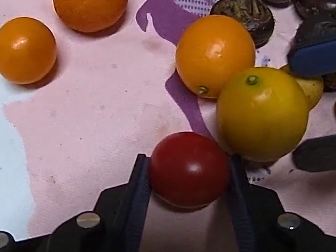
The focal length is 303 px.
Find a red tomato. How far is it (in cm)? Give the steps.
Location: (189, 168)
Edges: (149, 171), (230, 171)
Apparent size = 230 - 149 = 81 px
Physical size ≈ 3.0 cm
Depth = focal length * physical size / apparent size = 303 * 3.0 / 81 = 11.2 cm
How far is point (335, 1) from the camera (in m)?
0.171
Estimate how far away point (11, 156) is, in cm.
12.5
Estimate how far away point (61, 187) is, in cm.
12.0
